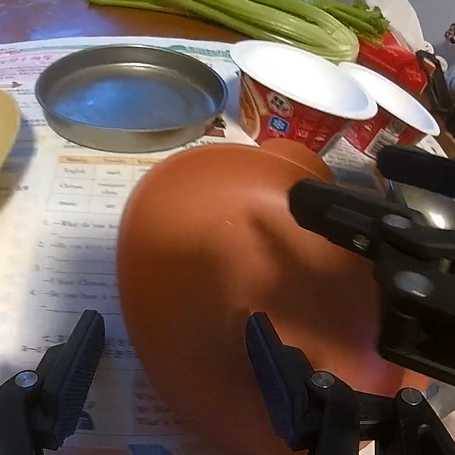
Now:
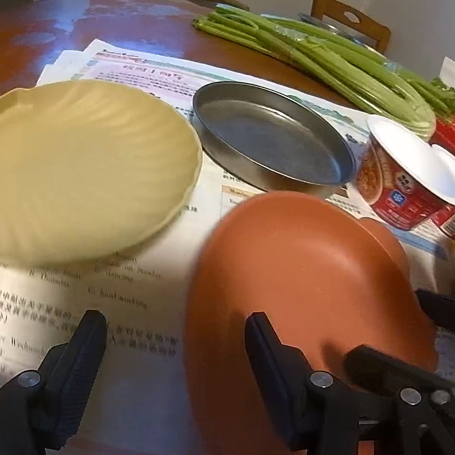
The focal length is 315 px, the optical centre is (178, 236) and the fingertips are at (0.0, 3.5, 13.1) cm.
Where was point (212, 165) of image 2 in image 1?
[56, 138]
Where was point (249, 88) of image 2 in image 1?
[109, 49]
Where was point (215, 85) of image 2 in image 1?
[70, 57]
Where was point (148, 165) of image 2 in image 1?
out of view
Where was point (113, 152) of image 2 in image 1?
out of view
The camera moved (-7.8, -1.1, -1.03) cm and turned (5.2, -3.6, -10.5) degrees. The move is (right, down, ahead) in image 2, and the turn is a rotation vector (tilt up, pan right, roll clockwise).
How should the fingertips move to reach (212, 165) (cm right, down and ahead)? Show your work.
In image 1: (56, 138)
Lens distortion: too large to triangulate
Depth by eye ≈ 20.3 cm
Right of the camera ≈ 2.3 cm
Down from the camera ≈ -4.7 cm
From the fingertips = (right, down, depth) − fingertips = (2.3, -4.7, 20.3) − (0.0, 3.5, 13.1) = (2.3, -8.2, 7.2) cm
Between the fingers? no
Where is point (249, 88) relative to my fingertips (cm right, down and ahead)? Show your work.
In image 1: (109, 49)
Lens distortion: too large to triangulate
Depth by eye ≈ 26.0 cm
Right of the camera ≈ 6.5 cm
Down from the camera ≈ -13.6 cm
From the fingertips = (right, down, depth) − fingertips = (6.5, -13.6, 26.0) − (0.0, 3.5, 13.1) = (6.5, -17.1, 12.9) cm
Between the fingers? no
